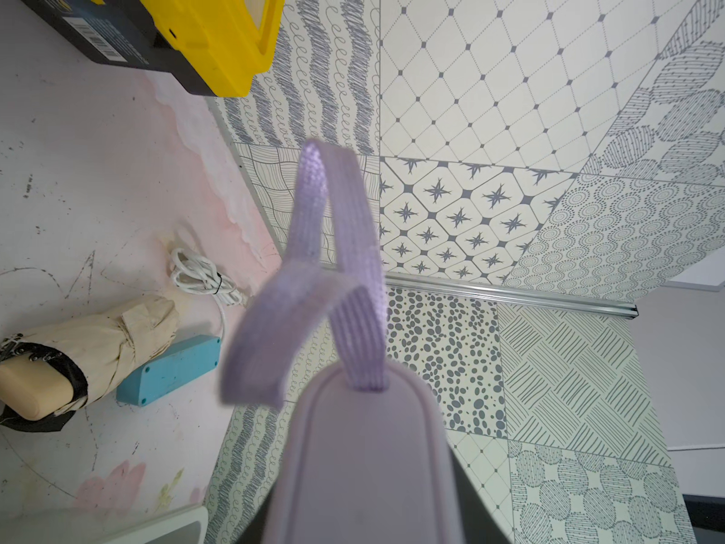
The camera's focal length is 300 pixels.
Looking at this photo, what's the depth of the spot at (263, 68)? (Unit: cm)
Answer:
27.3 centimetres
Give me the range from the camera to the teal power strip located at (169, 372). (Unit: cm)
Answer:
41.8 centimetres
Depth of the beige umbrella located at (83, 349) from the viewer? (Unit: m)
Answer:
0.273 metres
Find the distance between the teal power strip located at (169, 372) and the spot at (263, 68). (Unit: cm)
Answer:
37.0 centimetres
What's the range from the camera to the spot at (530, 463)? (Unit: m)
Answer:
0.648 metres
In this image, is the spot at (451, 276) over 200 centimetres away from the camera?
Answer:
nope
